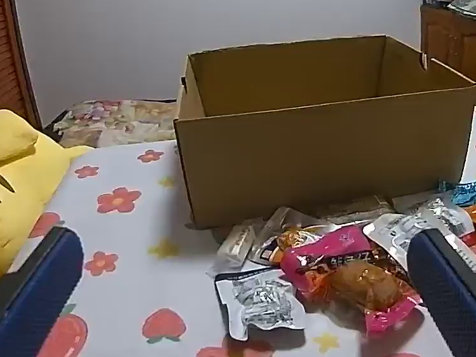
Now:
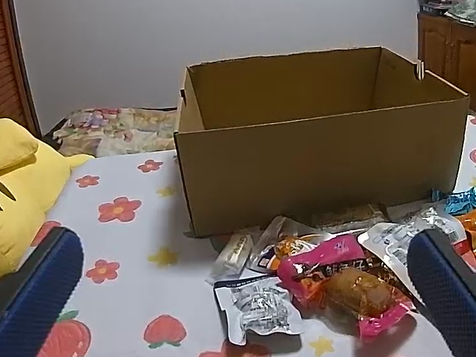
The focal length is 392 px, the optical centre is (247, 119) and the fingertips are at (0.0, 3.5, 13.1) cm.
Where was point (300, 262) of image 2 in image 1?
[304, 254]
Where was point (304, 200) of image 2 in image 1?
[308, 190]
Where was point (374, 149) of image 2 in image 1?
[380, 138]
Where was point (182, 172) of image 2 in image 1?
[182, 161]
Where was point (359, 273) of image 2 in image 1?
[365, 266]
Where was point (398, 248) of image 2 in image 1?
[404, 239]
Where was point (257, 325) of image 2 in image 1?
[259, 320]
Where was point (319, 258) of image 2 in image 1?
[324, 250]
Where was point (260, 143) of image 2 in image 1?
[263, 131]
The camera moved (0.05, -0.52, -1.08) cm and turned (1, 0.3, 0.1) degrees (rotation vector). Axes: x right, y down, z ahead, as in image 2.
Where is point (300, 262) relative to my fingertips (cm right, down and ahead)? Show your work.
Match in image 1: (304, 254)
Lens distortion: small
Without the rotation = (304, 254) rotated by (-1, -0.3, -0.1) degrees = (302, 261)
Disparity in x = 302 - 300 = 2 px, too small to triangulate
Depth ≈ 31.2 cm
Right of the camera ≈ 4.4 cm
Down from the camera ≈ 12.1 cm
Offset = (right, down, depth) - fingertips = (4.4, 12.1, 31.2) - (0.0, 3.5, 13.1) = (4.4, 8.6, 18.1) cm
If I closed now, would that point be between the fingertips? no
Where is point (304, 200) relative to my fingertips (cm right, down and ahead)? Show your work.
Match in image 1: (308, 190)
Lens distortion: small
Without the rotation = (308, 190) rotated by (-1, -0.3, -0.1) degrees = (306, 197)
Disparity in y = 197 - 200 = -3 px, too small to triangulate
Depth ≈ 38.5 cm
Right of the camera ≈ 5.7 cm
Down from the camera ≈ 8.2 cm
Offset = (right, down, depth) - fingertips = (5.7, 8.2, 38.5) - (0.0, 3.5, 13.1) = (5.7, 4.7, 25.4) cm
If I closed now, would that point be between the fingertips? no
